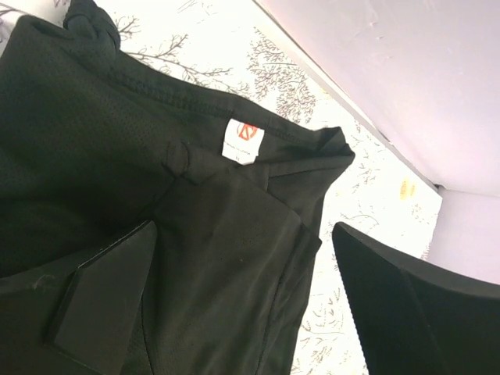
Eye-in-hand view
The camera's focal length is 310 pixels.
The neck label sits 5.9 cm from the gripper's fingertips.
